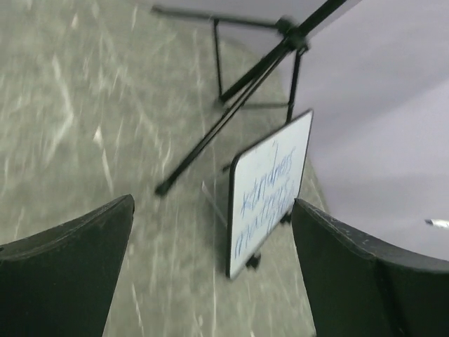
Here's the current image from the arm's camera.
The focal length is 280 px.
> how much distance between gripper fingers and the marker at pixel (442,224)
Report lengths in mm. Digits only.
275
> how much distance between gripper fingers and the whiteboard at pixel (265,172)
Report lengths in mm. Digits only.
274
